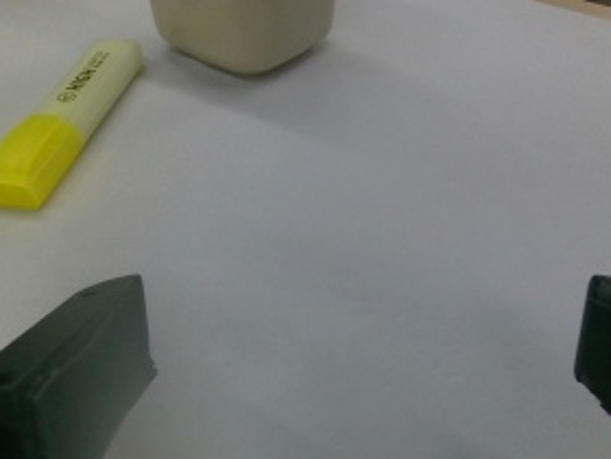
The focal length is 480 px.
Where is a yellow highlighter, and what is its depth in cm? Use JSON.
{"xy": [22, 169], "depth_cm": 16.7}
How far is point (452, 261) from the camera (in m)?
0.17
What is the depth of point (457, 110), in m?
0.24
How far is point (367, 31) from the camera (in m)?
0.29
